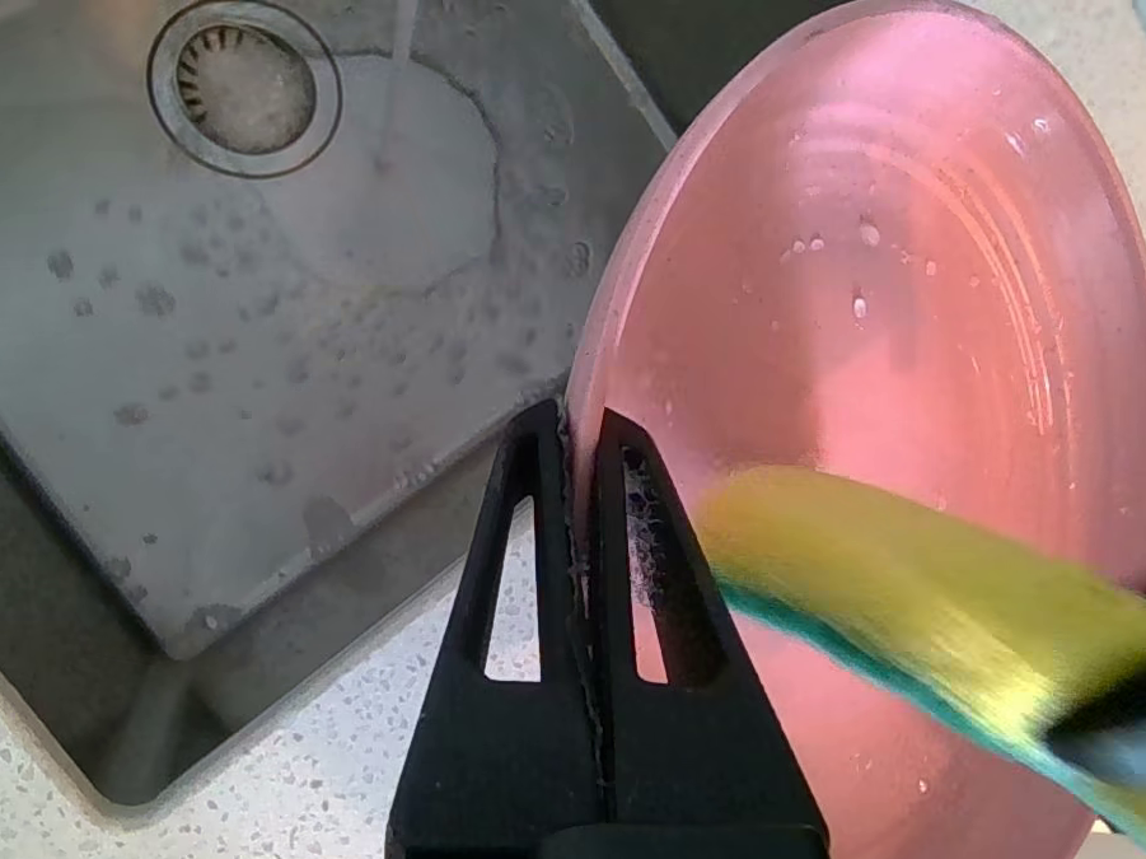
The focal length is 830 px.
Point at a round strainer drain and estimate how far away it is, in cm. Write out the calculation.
Pixel: (243, 68)
Edges: (150, 89), (340, 89)
Size in the image = 340 - 150 = 190 px
Physical size ≈ 11.2 cm
Depth = focal length * physical size / size in the image = 830 * 11.2 / 190 = 48.9 cm
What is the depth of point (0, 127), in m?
0.46
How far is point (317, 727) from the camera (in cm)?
29.5
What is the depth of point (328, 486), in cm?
50.0
